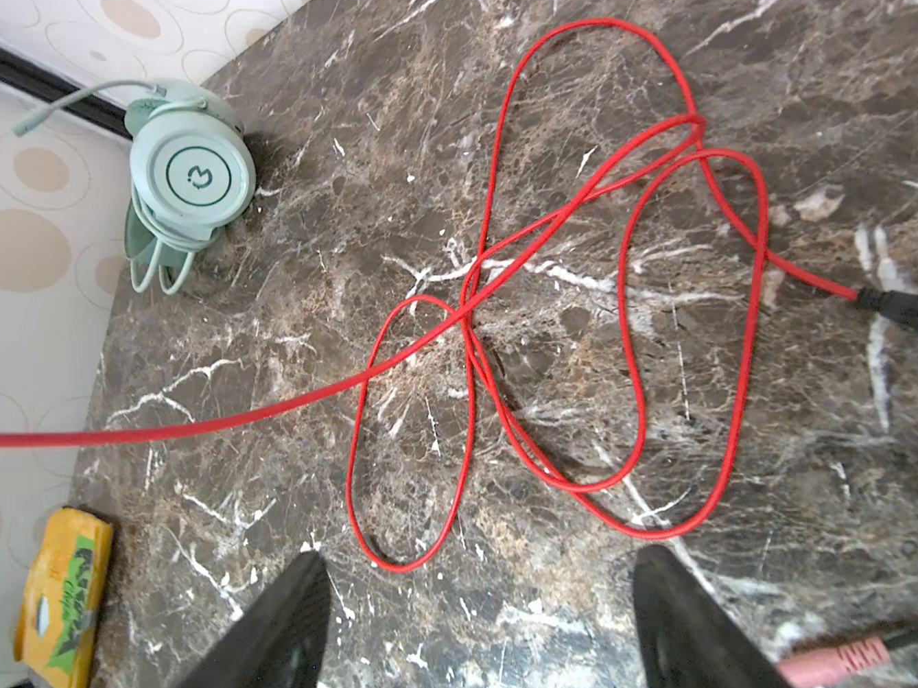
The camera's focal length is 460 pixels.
gripper lateral delta to the pink plug at (814,669) (mm; positive means right): 112
the mint green headphones at (192,166) L/R of the jaws: left
up/down move to align with the pink plug at (814,669) (tool frame) (mm; count down as positive): 82
the pink plug at (814,669) depth along approach from the gripper tips (mm): 24
vertical aim offset for the mint green headphones at (192,166), gripper frame (mm; use signs: + is down): -7
forward gap from fingertips along the gripper's axis to the mint green headphones at (192,166) (mm): 367
